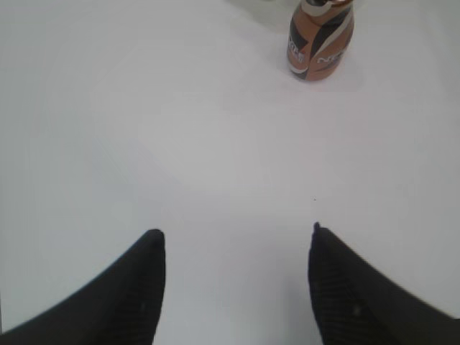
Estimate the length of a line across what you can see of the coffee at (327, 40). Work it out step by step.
True span ≈ 5.6 cm
Edges: (288, 40), (350, 40)
Span in pixels = 350 − 288 = 62 px
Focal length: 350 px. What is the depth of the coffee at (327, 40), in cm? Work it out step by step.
Depth = focal length × true span ÷ span in pixels = 350 × 5.6 ÷ 62 = 31.6 cm
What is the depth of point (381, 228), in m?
0.367
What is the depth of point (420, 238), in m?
0.362
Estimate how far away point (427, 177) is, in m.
0.369
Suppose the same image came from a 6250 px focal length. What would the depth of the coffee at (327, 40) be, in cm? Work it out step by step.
Depth = focal length × true span ÷ span in pixels = 6250 × 5.6 ÷ 62 = 564.5 cm
